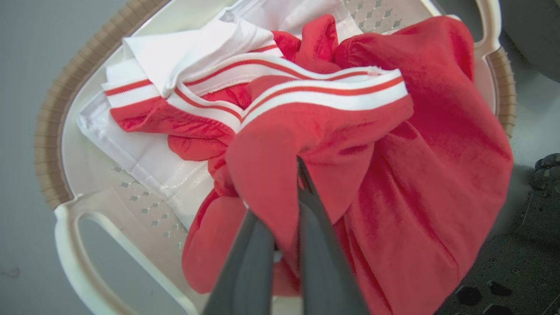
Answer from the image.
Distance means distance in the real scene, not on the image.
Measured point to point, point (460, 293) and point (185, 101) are 14.4 inches apart.
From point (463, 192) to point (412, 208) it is 1.3 inches.
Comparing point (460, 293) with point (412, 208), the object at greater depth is point (460, 293).
